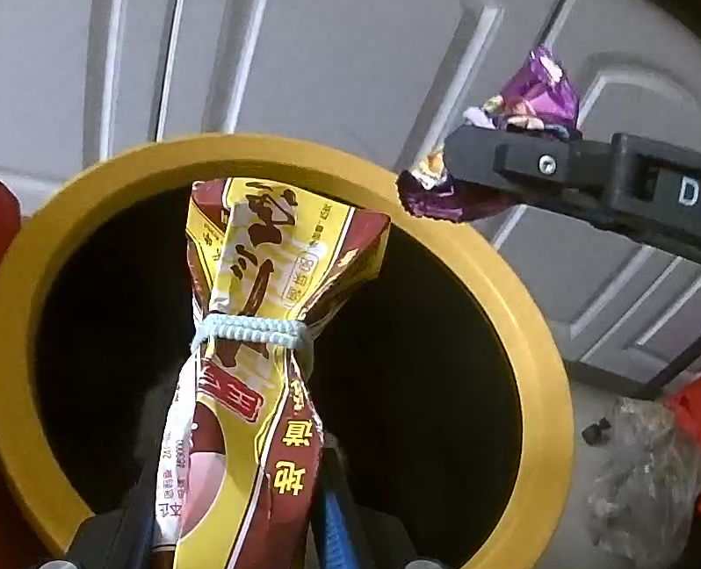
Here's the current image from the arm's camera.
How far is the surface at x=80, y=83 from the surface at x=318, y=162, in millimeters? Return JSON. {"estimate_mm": 429}
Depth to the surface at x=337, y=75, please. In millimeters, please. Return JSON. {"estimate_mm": 576}
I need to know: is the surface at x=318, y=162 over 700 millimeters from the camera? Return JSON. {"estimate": false}
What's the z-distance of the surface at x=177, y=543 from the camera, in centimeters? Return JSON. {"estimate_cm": 8.3}
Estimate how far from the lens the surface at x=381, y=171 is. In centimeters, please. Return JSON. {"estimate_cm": 31.9}
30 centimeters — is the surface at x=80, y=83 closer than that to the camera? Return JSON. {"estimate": false}
